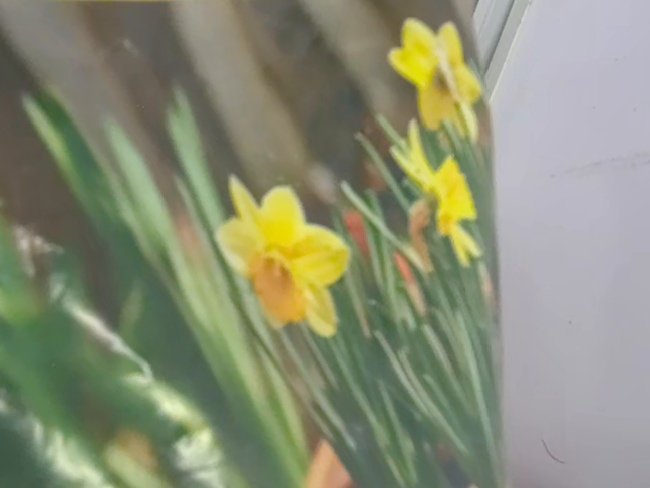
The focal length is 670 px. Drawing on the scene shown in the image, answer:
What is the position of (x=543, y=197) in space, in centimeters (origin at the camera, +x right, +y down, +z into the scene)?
(11.8, -2.2, 45.1)

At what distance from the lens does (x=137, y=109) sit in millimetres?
78

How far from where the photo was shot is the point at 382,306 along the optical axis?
3.87 inches

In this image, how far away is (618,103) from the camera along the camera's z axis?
1.371ft

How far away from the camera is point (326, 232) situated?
0.10m

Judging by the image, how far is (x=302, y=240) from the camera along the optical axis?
0.301 feet

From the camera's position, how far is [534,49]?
1.501ft

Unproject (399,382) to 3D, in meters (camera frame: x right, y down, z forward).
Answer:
(0.009, 0.018, 0.096)

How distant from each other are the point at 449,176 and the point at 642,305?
32.2cm

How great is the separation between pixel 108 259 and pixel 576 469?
41.4 cm

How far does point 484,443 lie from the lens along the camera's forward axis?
105 millimetres

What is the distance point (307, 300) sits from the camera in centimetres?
8.9

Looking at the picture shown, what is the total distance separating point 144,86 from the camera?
0.08 m

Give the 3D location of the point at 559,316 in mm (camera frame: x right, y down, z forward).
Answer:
(127, 42, 442)
